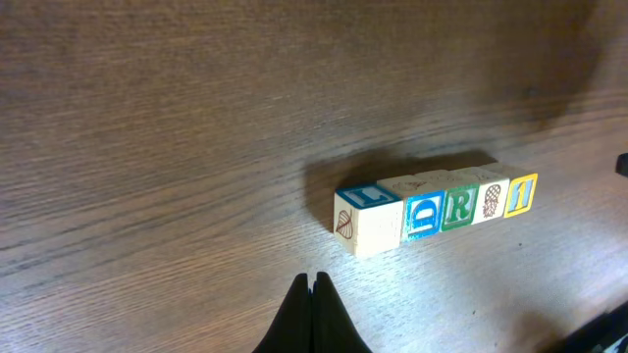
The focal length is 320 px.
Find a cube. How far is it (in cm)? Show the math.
Location: (367, 206)
Opposite edges: (368, 185), (368, 255)
Span in the image = 255 - 185 = 70 px
True span ≈ 4.1 cm
Depth = focal length × true span / span in the image = 320 × 4.1 / 70 = 18.7 cm
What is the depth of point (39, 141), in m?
0.127
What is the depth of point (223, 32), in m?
0.143
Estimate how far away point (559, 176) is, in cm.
29.7
